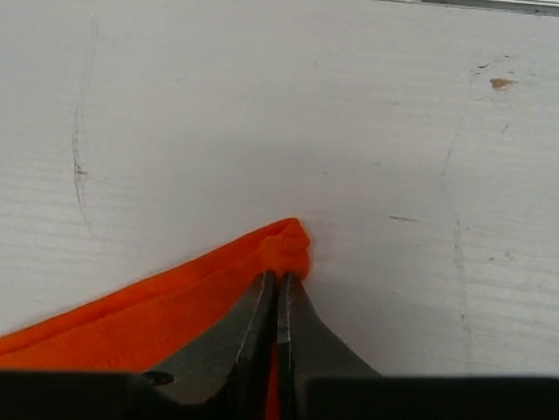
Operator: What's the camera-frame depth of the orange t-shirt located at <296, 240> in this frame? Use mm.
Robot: Roughly 152 millimetres.
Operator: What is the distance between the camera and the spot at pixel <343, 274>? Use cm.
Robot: It's about 15.0 centimetres away.
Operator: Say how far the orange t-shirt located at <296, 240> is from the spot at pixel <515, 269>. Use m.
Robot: Around 0.063 metres.
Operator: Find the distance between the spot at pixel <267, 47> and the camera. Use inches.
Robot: About 6.4 inches from the camera.
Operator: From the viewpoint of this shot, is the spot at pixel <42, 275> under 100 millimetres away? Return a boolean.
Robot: false
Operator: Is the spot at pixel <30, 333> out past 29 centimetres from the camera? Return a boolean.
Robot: false
